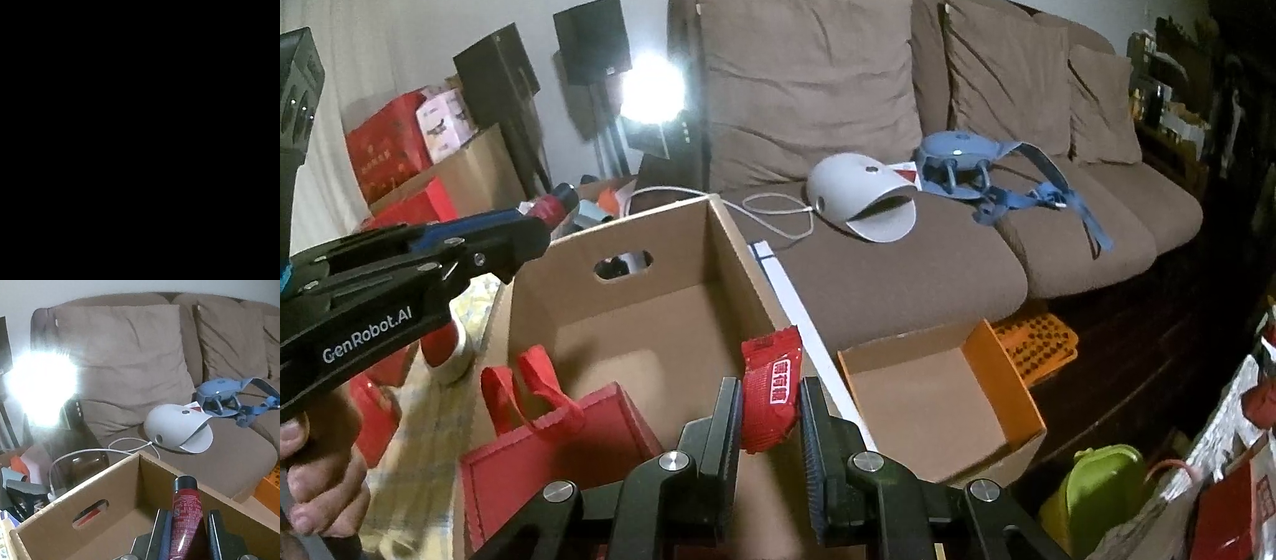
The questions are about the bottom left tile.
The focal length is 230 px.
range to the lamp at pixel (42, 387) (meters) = 0.522
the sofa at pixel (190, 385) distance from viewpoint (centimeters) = 98.6
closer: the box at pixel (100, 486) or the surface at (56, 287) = box at pixel (100, 486)
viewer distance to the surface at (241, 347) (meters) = 1.144
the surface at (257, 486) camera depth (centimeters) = 67.8
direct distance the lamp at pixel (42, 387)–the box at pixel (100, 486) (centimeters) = 31.9
